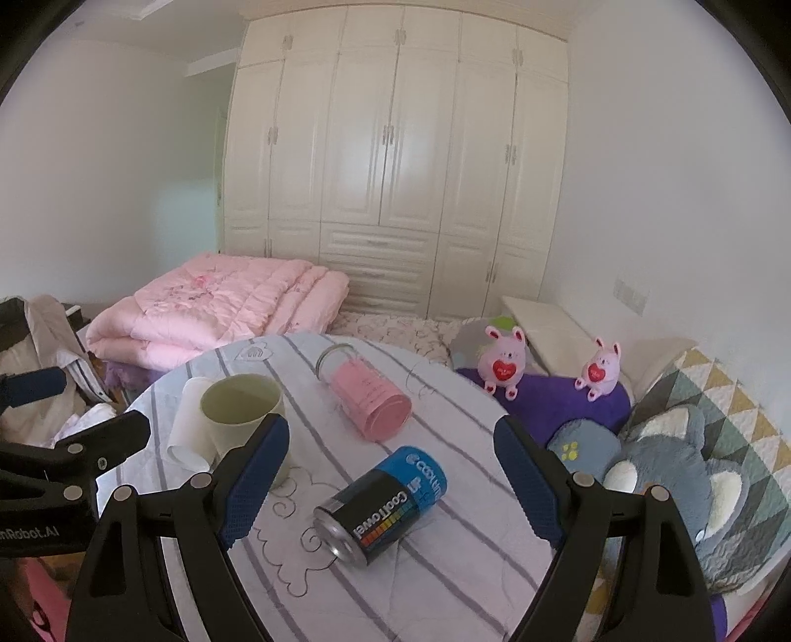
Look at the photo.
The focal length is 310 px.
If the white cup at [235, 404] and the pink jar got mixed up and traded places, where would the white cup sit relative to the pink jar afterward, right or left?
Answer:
right
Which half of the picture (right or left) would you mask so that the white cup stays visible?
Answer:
right
